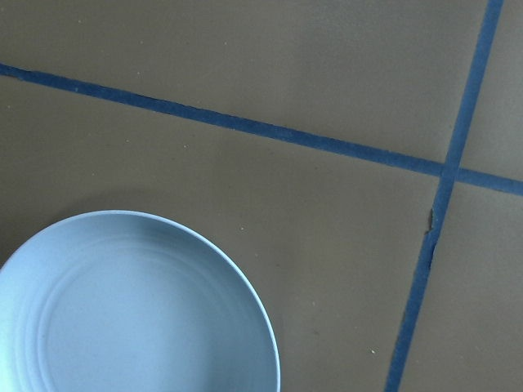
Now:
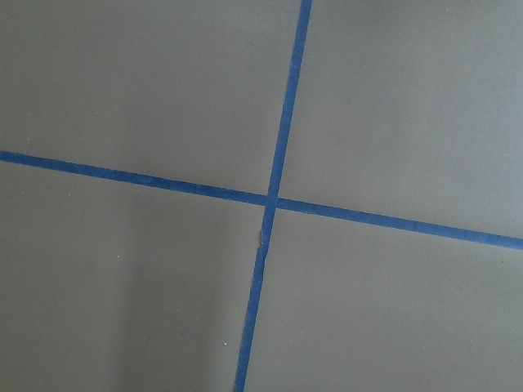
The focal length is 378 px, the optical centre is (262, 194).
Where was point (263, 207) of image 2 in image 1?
[438, 179]
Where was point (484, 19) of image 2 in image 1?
out of view
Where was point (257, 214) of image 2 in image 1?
[429, 187]
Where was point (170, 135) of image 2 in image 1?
[320, 76]
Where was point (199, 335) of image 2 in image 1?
[340, 337]
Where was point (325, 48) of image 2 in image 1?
out of view
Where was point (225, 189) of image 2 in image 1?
[389, 151]
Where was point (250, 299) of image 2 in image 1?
[410, 297]
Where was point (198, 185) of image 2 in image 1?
[353, 145]
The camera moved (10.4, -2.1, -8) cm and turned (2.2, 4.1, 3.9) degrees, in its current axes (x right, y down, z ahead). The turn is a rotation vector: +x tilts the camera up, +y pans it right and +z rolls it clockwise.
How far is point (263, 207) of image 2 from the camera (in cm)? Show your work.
Match in image 1: (438, 179)
Lens distortion: small
Corrected for the turn = (438, 179) rotated by (-2.2, -4.1, -3.9) degrees = (405, 183)
Shift in x = 405 - 263 = 142 px
Pixels from centre = 405 - 262 = 143 px
Depth = (focal length * move right - pixels from centre * move ahead) / shift = (378 * 10.4 - 143 * (-8)) / 142 = (3931.2 - (-1144)) / 142 = 5075.2 / 142 = 35.7 cm
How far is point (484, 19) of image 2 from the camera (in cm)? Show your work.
Match in image 1: out of view, so can't triangulate
Estimated depth ≈ 35.4 cm
